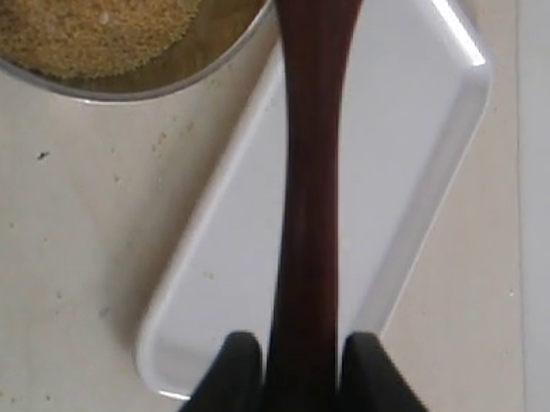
**Point to the small round shiny steel bowl. Write "missing" for anything that's not in the picture.**
(x=186, y=64)

**What distance is the flat white rectangular plastic tray at (x=422, y=187) from the camera at? Answer in cm. Write "missing" for anything that's not in the picture.**
44.6 cm

**Let me check the distance from the spot at (x=429, y=155) to the spot at (x=526, y=62). Answer in cm.**
12.0 cm

**What's the length of the vector from the spot at (x=385, y=85) to the spot at (x=434, y=254)? Answer in cm.**
14.9 cm

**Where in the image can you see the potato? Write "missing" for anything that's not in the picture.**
missing

